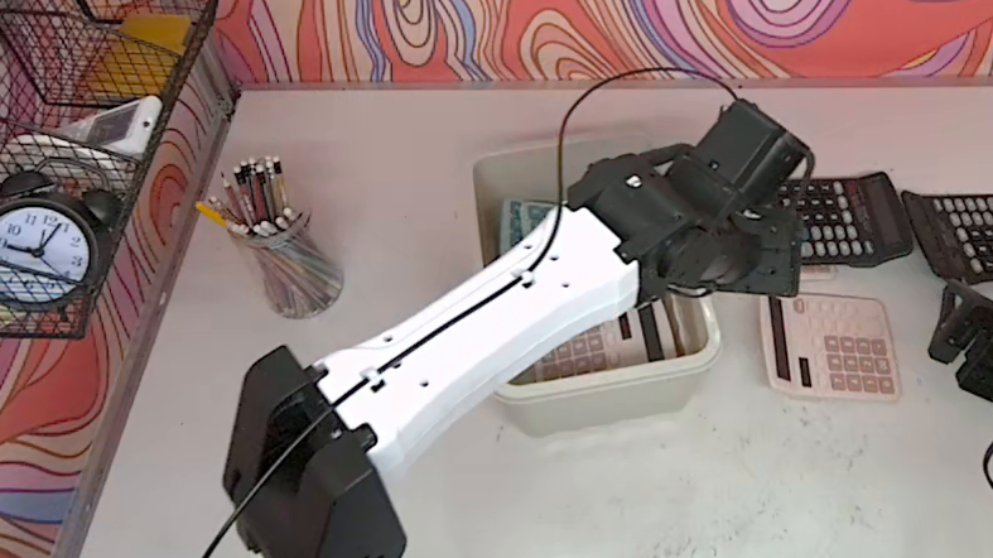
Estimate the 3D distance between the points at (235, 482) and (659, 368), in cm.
40.2
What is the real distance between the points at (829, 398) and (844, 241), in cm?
18.4
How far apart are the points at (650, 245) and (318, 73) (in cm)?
85.7
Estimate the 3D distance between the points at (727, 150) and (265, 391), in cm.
30.7
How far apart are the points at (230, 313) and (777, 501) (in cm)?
61.0
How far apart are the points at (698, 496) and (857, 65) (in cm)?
63.8
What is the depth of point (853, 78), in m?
1.26
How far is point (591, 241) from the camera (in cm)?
53.2
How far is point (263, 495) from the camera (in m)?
0.49
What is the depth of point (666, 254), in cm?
54.4
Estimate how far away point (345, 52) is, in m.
1.22
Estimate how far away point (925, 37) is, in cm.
121.5
